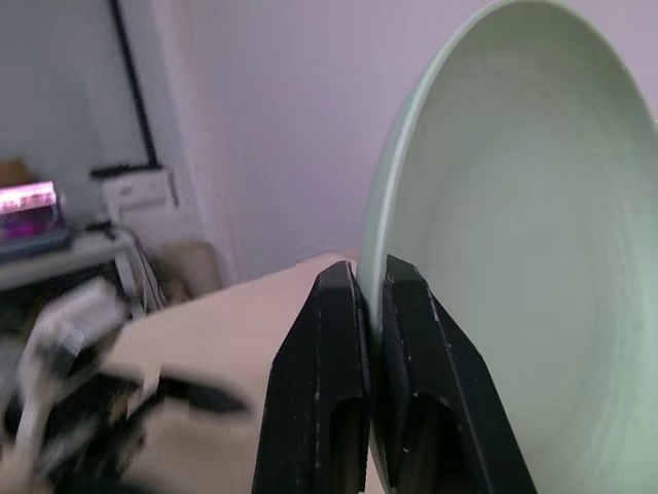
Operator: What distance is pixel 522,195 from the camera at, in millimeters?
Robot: Estimated at 149 millimetres.
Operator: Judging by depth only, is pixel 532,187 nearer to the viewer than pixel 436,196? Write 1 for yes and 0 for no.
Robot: 0
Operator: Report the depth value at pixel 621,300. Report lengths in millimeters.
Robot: Approximately 172 millimetres.
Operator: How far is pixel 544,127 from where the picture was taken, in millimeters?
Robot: I'd say 153 millimetres.
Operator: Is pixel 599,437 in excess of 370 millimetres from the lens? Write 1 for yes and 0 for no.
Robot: 0
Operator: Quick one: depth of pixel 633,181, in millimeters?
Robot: Roughly 168 millimetres.
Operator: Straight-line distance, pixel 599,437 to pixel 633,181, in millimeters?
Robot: Roughly 104 millimetres in a straight line.
